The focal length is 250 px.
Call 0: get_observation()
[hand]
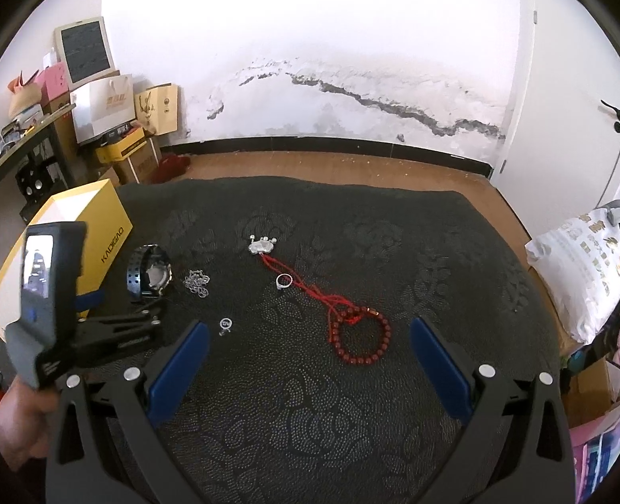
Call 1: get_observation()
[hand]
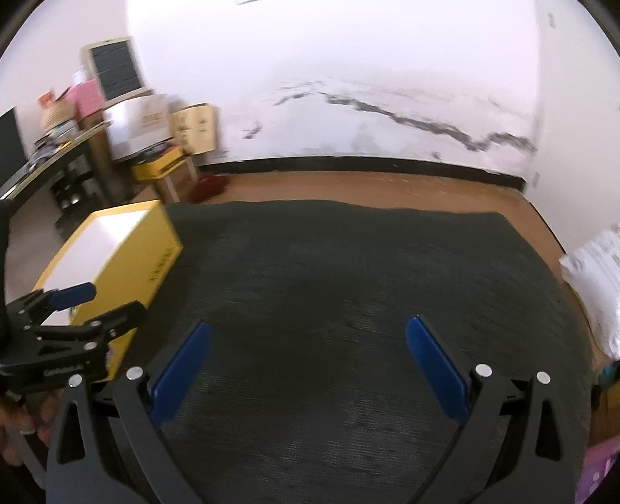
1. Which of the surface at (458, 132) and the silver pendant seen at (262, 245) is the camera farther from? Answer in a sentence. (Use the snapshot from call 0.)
It's the surface at (458, 132).
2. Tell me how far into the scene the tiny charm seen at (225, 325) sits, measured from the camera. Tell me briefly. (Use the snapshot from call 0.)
24.8 cm from the camera.
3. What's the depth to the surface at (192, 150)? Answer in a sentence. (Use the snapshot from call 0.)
Its depth is about 153.9 cm.
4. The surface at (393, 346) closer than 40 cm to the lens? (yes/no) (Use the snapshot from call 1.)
yes
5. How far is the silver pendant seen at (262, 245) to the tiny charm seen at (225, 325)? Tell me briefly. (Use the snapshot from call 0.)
Looks like 11.8 cm.
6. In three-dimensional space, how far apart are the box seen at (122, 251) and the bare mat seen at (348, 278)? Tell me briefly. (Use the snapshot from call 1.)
~32.2 cm
